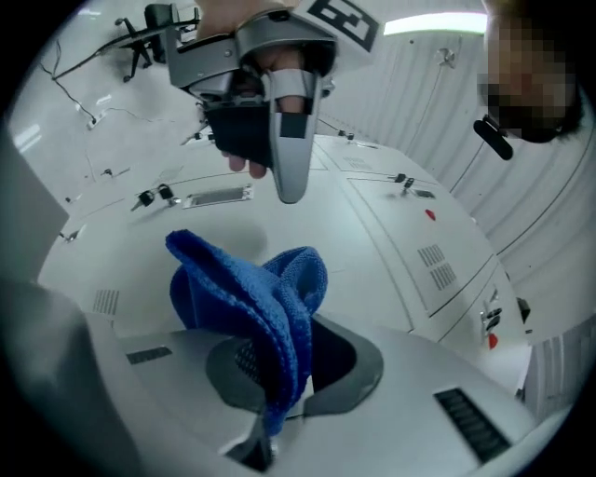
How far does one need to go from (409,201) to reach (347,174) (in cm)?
14.0

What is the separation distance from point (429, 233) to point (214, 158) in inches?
18.28

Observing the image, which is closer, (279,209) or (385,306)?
(385,306)

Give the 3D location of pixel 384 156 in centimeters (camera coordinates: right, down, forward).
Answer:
(29.5, -28.2, 40.2)

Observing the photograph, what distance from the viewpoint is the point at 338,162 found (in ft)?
0.98

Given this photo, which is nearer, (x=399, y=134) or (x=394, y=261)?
(x=394, y=261)

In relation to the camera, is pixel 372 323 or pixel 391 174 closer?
pixel 372 323

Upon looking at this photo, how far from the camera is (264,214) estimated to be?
174 mm

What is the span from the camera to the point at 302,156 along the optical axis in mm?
95

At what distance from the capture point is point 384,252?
0.16 m

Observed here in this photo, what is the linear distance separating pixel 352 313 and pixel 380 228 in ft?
0.41

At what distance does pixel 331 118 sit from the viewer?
8.264ft

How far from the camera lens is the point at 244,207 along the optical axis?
17.9 centimetres

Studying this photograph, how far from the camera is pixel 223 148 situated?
0.361 ft

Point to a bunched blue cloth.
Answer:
(247, 298)

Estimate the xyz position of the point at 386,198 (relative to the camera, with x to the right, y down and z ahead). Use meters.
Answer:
(0.164, -0.072, 0.232)

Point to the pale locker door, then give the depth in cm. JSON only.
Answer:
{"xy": [372, 270], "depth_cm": 14.0}

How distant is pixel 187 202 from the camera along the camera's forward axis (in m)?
0.18

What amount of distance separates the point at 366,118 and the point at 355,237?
2.69m
